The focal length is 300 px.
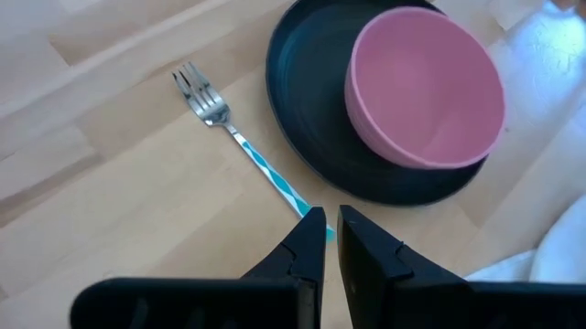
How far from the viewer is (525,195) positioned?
34.3 cm

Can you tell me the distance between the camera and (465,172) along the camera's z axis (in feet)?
0.97

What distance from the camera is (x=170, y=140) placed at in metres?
0.27

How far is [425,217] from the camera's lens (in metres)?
0.31

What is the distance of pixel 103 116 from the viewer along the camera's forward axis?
262mm

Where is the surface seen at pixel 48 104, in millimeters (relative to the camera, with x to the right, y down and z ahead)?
(-214, -55, 255)

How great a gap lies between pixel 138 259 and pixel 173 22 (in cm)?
23.0

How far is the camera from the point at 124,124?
0.27 metres

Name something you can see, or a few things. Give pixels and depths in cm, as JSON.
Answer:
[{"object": "plate", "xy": [311, 109], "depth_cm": 29.9}, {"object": "bowl", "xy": [423, 87], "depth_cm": 31.5}]

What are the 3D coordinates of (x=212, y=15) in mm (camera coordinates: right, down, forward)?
(-87, -160, 310)

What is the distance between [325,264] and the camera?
274 mm

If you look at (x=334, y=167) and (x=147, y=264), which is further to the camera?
(x=334, y=167)

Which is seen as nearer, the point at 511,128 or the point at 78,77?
the point at 78,77

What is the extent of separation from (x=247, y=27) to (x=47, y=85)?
19.3 centimetres

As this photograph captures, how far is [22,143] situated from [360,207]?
301 millimetres

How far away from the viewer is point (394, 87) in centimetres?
31.5

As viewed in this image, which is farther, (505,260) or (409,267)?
(505,260)

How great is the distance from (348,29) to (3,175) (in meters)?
0.35
